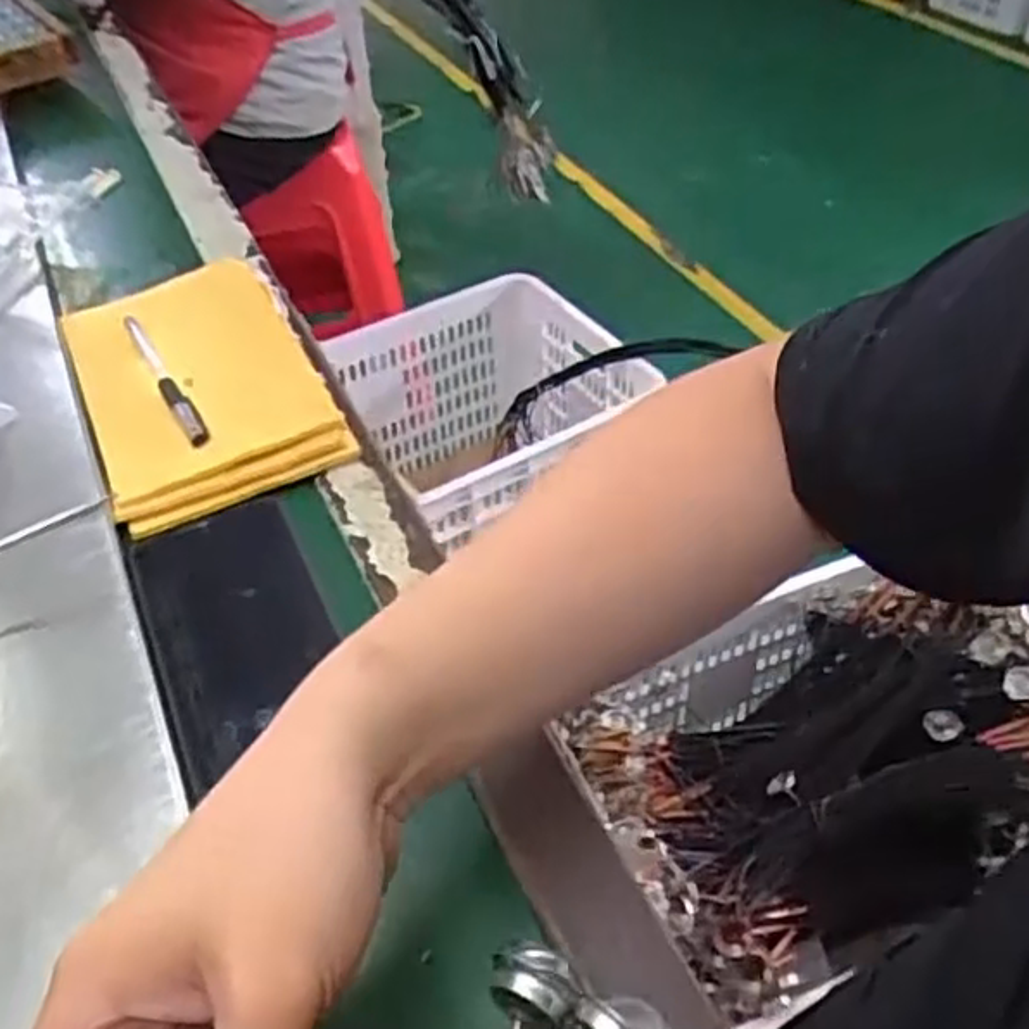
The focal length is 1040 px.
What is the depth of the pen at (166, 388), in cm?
60.8
